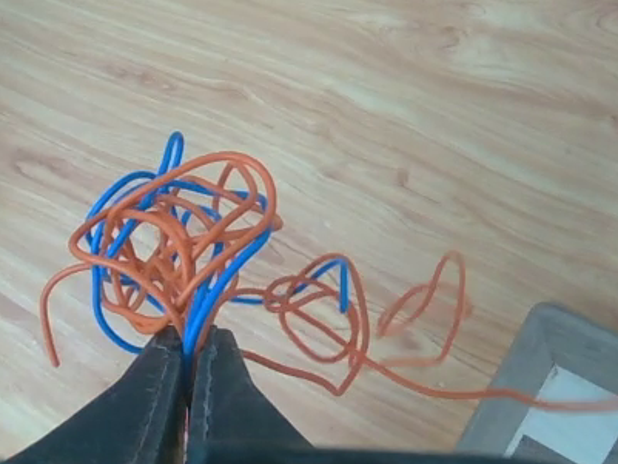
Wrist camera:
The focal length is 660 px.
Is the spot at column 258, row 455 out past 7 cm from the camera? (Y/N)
N
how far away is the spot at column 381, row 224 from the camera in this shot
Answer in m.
0.355 m
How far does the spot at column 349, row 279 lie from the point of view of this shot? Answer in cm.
35.4 cm
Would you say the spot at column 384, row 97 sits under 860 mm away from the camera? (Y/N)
Y
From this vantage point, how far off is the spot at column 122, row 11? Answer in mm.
423 mm
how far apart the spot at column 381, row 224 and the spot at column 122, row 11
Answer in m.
0.222 m
